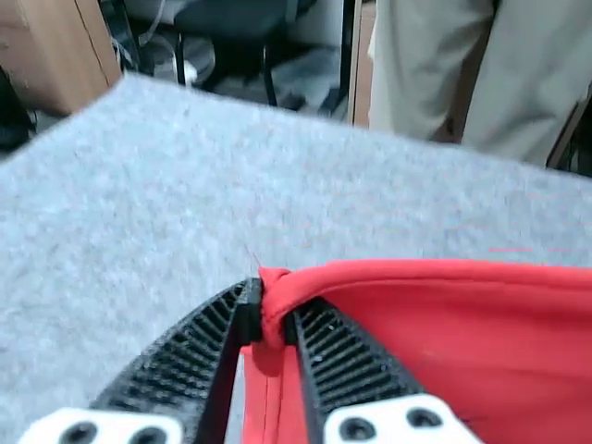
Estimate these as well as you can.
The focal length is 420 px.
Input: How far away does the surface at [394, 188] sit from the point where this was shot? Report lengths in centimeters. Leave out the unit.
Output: 37.1
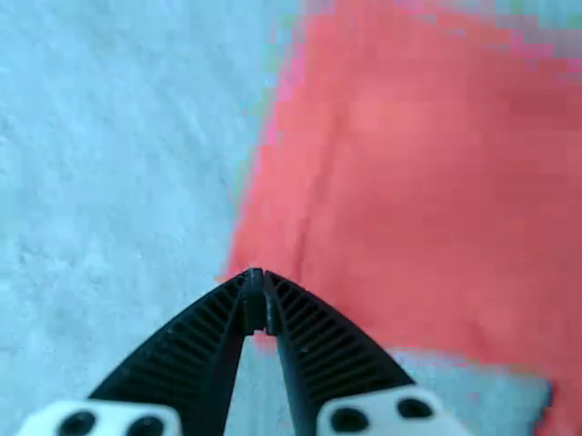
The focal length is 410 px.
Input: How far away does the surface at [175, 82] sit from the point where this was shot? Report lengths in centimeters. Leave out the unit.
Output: 16.0
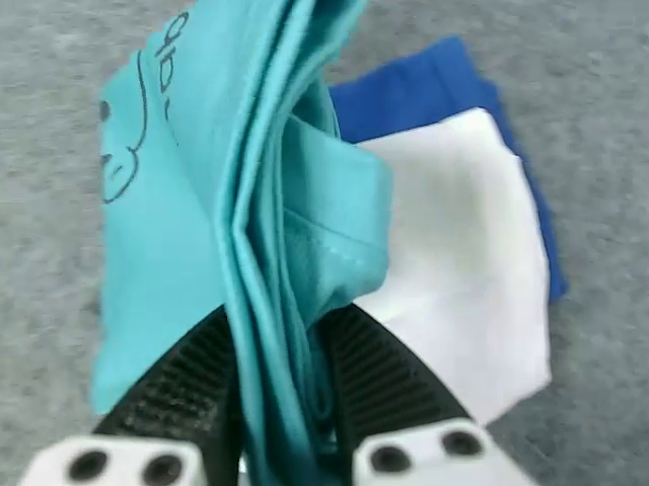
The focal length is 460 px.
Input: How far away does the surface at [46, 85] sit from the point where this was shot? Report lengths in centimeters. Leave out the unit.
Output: 25.5
